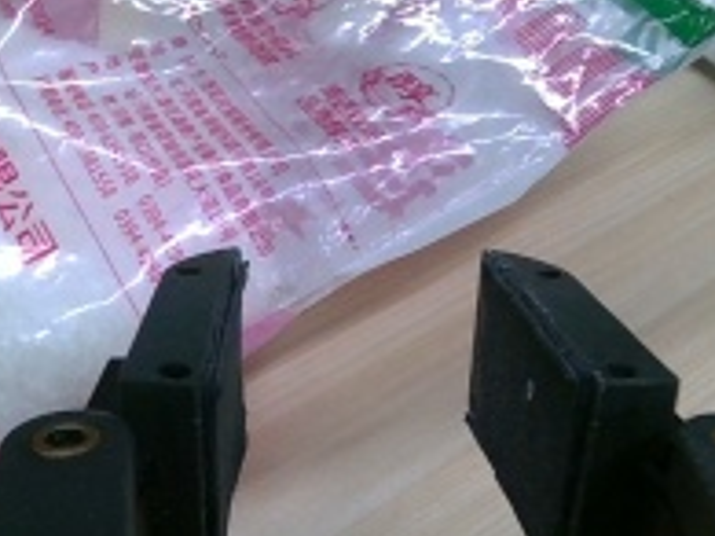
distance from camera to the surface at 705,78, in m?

0.280m

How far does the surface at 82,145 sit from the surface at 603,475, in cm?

11.8cm

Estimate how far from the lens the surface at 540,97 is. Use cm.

17.6cm

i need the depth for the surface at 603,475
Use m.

0.080m

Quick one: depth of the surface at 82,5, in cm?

17.1cm

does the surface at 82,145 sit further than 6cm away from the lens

Yes

